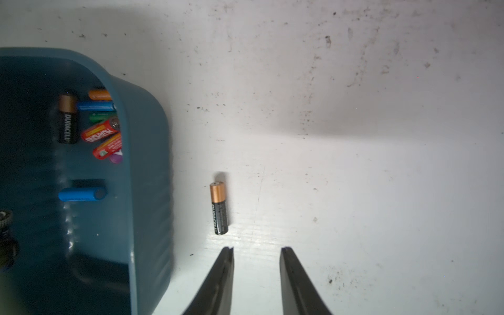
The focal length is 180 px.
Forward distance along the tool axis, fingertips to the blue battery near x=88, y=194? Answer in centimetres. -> 9 cm
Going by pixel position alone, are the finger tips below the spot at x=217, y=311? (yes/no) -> no
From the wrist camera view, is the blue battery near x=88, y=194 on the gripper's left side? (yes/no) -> yes
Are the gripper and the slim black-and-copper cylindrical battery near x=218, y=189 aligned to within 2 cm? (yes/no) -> no
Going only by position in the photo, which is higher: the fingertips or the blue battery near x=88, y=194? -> the blue battery near x=88, y=194
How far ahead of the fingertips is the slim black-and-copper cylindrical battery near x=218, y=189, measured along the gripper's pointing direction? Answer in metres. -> 0.07 m
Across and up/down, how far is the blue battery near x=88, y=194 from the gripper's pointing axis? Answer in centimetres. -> left: 17 cm, down: 3 cm
